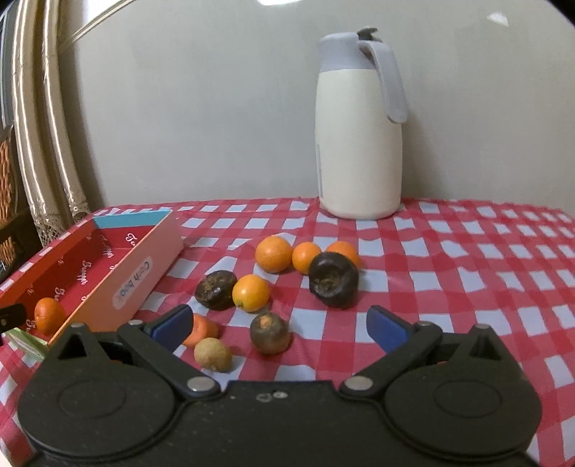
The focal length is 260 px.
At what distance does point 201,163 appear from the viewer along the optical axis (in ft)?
1.737

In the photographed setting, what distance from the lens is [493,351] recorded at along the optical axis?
6.2 centimetres

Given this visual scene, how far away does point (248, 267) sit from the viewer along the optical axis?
0.289m

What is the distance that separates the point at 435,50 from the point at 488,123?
16.2 cm

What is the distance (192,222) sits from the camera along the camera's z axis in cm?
42.7

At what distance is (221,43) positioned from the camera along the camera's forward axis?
394 mm

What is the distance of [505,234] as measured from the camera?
281 millimetres

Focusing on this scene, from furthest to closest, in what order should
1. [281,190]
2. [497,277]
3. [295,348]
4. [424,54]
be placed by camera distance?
[281,190]
[424,54]
[497,277]
[295,348]

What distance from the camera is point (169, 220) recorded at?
0.309m

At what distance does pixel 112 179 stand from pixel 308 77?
557 mm

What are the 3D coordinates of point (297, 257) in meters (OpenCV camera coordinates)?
(0.016, 0.013, 0.265)

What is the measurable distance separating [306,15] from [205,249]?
16.89 inches

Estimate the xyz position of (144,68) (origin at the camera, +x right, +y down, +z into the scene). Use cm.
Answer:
(-30.3, -39.3, 44.2)

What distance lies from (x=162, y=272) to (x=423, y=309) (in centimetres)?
27.9

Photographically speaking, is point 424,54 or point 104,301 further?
point 424,54

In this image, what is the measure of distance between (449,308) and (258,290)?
0.170 meters

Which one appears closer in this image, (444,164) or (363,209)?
(363,209)

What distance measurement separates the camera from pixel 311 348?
191 millimetres

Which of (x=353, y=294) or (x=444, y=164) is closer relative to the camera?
(x=353, y=294)

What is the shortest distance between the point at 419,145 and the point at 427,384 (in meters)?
0.460

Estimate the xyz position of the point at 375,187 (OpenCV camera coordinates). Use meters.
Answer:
(0.126, -0.076, 0.337)

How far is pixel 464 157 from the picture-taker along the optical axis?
38.6 centimetres

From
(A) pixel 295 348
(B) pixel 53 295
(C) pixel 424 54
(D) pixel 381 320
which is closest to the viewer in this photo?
(D) pixel 381 320
